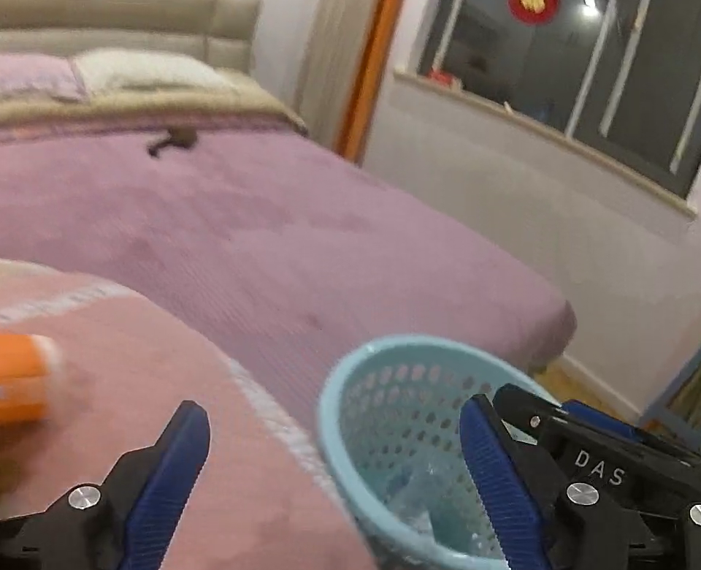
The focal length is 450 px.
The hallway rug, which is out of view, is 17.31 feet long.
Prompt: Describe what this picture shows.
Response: A gripper is held near a pink-covered round surface with an orange object on it and a light blue basket with holes, with a bed and a window in the background.

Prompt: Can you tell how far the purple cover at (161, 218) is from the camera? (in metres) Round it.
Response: 0.88 m.

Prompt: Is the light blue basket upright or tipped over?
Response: The light blue basket is upright.

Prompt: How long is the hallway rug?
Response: 17.31 feet

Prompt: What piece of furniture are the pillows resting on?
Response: The bed

